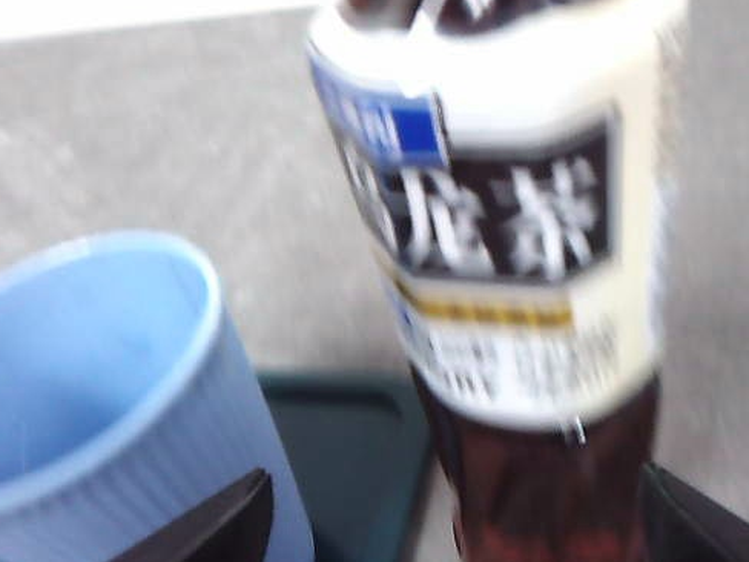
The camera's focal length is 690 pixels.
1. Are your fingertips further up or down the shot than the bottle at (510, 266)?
down
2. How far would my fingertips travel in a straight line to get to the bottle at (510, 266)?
45mm
